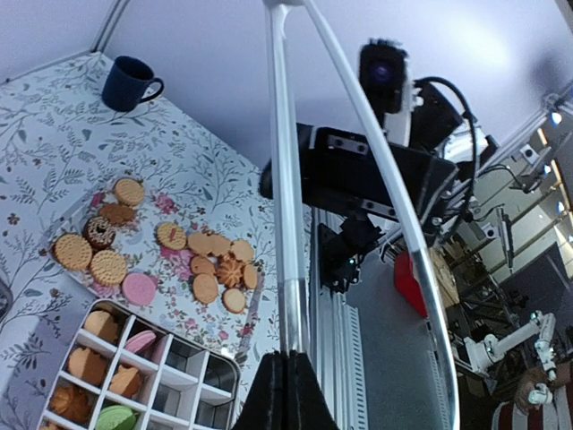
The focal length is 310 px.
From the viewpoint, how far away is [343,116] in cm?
71.7

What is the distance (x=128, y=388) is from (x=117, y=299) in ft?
0.367

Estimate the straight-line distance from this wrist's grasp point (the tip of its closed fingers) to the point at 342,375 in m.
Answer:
0.473

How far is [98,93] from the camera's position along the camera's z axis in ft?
1.689

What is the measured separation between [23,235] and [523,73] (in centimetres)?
107.0

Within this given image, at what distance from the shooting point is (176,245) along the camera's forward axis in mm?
425

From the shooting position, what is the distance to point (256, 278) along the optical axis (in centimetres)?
48.9

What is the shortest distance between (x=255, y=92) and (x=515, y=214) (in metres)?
5.135

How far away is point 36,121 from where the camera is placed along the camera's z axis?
368mm

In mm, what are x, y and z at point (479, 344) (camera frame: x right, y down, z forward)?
(736, 502, 912)

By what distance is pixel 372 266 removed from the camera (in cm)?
84.8

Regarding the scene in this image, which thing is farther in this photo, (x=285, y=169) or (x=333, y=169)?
(x=333, y=169)

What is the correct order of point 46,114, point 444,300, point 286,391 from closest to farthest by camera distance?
point 286,391, point 46,114, point 444,300

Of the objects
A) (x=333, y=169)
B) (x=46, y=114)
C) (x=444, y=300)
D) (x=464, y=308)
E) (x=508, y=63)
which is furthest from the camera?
(x=464, y=308)

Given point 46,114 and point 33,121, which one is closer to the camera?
point 33,121

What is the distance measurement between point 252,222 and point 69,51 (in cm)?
58.7

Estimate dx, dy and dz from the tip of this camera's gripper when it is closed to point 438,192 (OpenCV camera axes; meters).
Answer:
(0.100, -0.064, 0.088)

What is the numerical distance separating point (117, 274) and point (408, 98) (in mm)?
357

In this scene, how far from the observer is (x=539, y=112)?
628mm

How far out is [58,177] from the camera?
0.354 metres

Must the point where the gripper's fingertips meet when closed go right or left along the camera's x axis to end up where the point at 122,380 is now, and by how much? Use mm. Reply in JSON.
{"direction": "left", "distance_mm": 159}

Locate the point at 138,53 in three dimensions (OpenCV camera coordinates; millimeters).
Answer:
(-369, -400, 646)

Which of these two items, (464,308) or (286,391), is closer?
(286,391)

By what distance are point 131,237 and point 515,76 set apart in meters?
0.932

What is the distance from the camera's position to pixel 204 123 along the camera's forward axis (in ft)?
2.456

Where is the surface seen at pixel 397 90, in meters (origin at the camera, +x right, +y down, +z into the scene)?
(0.080, -0.084, 0.194)

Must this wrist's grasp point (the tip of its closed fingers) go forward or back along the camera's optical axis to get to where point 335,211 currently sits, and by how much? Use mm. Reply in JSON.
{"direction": "forward", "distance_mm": 157}
